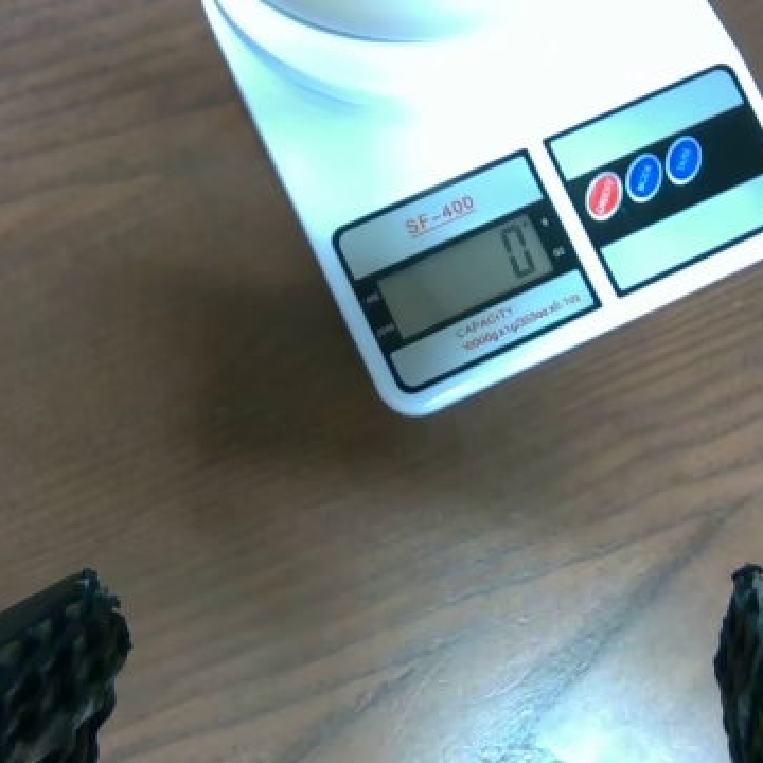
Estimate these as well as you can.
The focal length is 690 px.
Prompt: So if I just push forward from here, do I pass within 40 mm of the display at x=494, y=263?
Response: yes

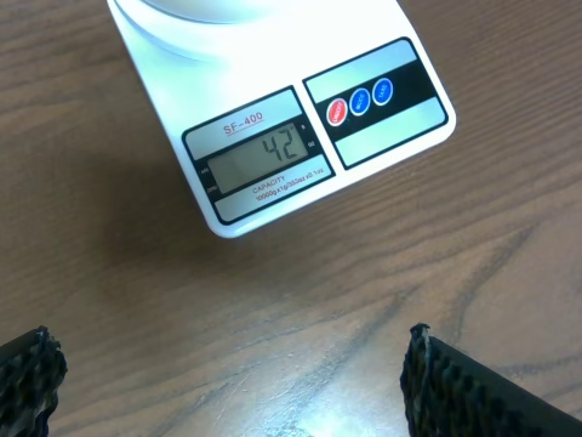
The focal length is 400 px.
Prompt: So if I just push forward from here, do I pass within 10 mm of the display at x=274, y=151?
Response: no

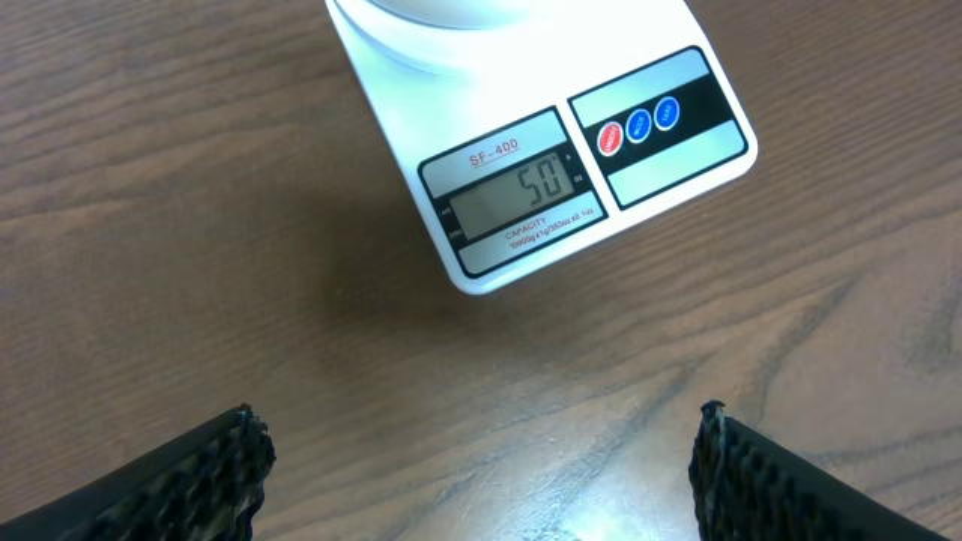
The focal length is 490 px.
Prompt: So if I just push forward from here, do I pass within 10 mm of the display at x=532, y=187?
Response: no

